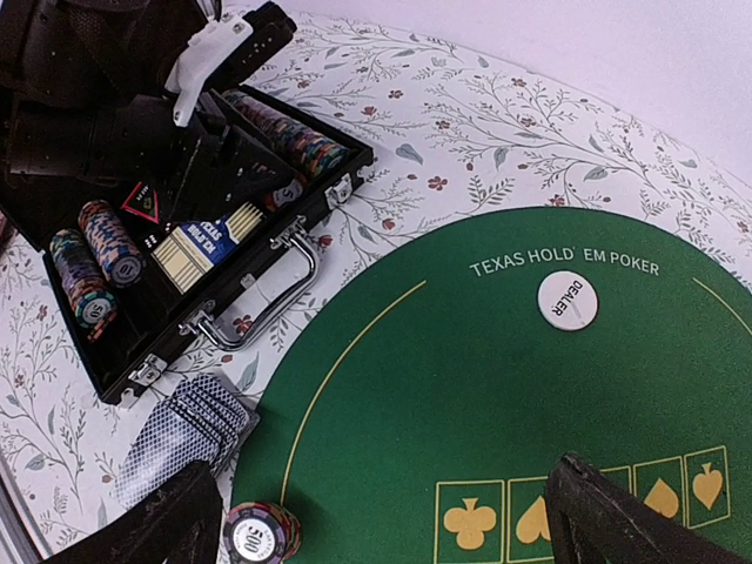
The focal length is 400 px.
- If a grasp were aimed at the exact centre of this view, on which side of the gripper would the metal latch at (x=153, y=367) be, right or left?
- left
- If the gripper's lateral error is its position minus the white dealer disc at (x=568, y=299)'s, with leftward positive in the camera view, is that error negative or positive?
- positive
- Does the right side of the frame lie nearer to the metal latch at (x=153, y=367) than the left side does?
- no
